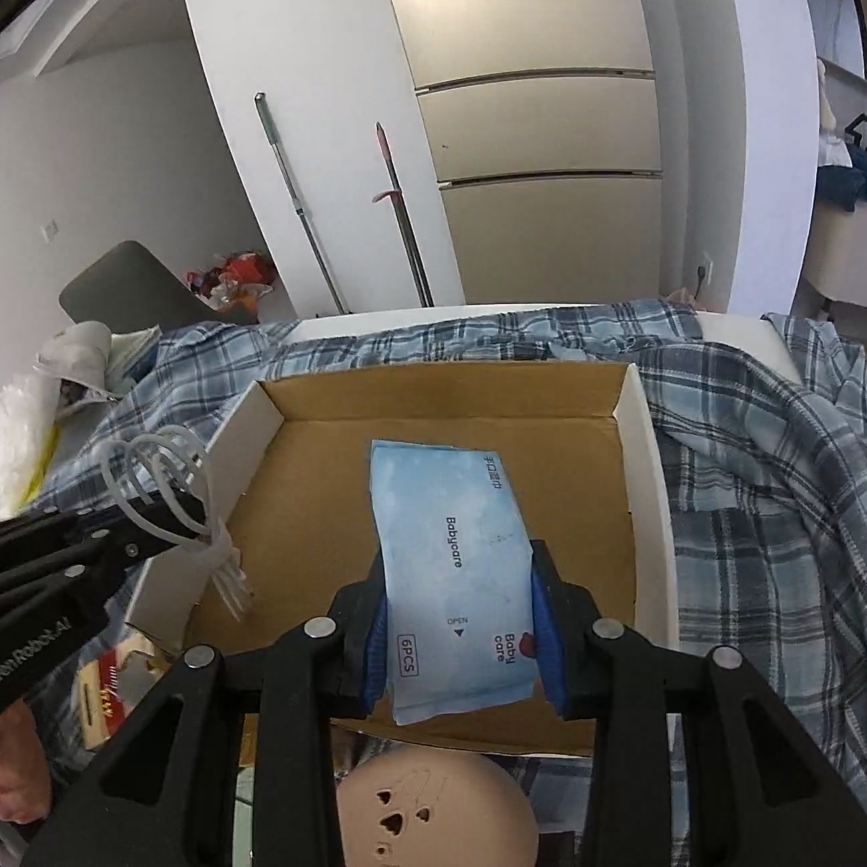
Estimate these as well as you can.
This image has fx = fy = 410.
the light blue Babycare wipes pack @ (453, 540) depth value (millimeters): 106
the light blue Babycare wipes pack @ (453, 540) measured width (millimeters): 38
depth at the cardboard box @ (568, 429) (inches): 9
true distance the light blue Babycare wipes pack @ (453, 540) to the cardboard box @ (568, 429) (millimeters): 144
